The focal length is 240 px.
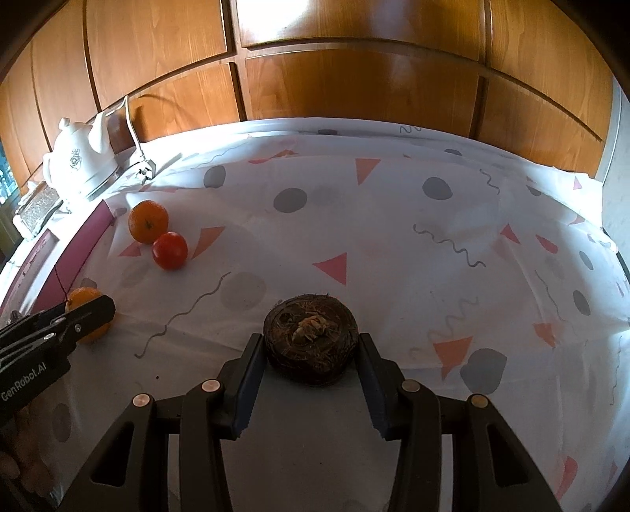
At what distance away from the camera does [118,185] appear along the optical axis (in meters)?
0.309

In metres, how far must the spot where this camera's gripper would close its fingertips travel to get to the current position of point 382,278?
0.063

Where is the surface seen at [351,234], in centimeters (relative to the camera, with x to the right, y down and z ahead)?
(3.1, -3.1, 18.3)

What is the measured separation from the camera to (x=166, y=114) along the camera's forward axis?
1.078ft

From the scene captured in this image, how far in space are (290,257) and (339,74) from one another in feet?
0.997

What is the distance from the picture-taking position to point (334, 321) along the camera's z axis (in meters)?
0.113

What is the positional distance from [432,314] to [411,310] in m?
0.014

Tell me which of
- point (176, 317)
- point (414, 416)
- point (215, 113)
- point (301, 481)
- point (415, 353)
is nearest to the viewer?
point (414, 416)

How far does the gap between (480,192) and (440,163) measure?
0.176 feet

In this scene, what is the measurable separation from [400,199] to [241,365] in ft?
0.630

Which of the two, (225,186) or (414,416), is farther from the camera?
(225,186)

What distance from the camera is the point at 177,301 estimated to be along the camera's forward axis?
0.492 ft

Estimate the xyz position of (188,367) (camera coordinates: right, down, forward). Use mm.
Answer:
(-70, 53, 119)

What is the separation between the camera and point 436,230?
0.182m

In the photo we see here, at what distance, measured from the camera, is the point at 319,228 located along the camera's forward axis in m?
0.190

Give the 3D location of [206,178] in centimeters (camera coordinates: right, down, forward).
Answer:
(-11.8, -11.0, 24.5)

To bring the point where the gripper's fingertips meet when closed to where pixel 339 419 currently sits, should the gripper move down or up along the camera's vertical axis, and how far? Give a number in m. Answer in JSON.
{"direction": "down", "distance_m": 0.033}

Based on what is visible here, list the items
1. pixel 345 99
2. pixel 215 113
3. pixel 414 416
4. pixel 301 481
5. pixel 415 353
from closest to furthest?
pixel 414 416, pixel 301 481, pixel 415 353, pixel 345 99, pixel 215 113

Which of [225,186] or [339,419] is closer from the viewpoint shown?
[339,419]

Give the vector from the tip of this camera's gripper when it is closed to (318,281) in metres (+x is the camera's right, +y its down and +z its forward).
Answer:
(0.004, -0.032, 0.027)

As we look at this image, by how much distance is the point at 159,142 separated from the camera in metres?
0.338

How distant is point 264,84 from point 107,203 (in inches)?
11.62

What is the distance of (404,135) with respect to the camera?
0.970 ft

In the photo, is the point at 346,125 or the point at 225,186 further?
the point at 346,125

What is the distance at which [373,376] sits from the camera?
0.085 m

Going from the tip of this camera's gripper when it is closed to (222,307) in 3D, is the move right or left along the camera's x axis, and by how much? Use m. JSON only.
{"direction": "left", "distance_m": 0.057}

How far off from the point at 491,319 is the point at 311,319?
0.122m
